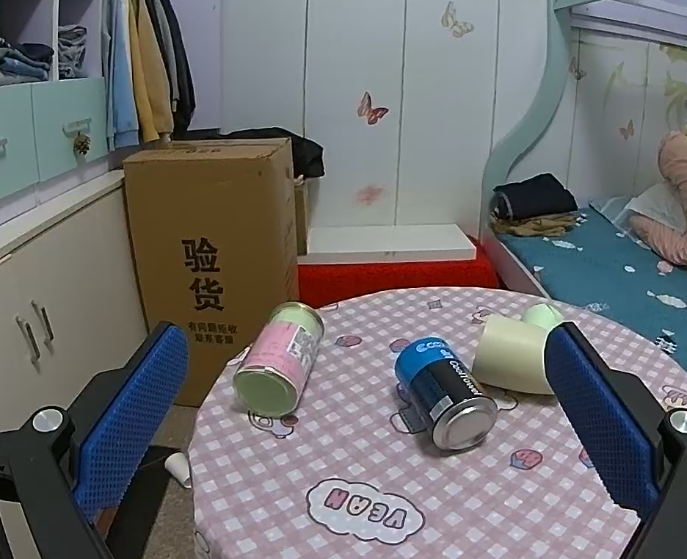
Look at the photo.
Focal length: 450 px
**Question:** Need depth of pixel (480, 20) from the camera. Report lengths in meters. Reply in plain English.
**Answer:** Pixel (480, 20) sits about 1.57 m away.

**Question:** Which is farther away in this picture, pixel (394, 393) or pixel (358, 184)? Reply in plain English.
**Answer:** The farther one is pixel (358, 184).

**Question:** Which sits closer to the camera, pixel (239, 529) or pixel (464, 208), in this frame? Reply in plain English.
**Answer:** The nearer one is pixel (239, 529).

**Question:** How far does pixel (678, 186) lie from the point of view of this shot? Report lengths in meters. Reply in plain English.
**Answer:** Estimated at 1.36 m.

**Question:** How far does pixel (611, 1) lie from the point of view of this shot? Report lengths in meters. Reply in plain English.
**Answer:** The camera is 1.46 m from pixel (611, 1).

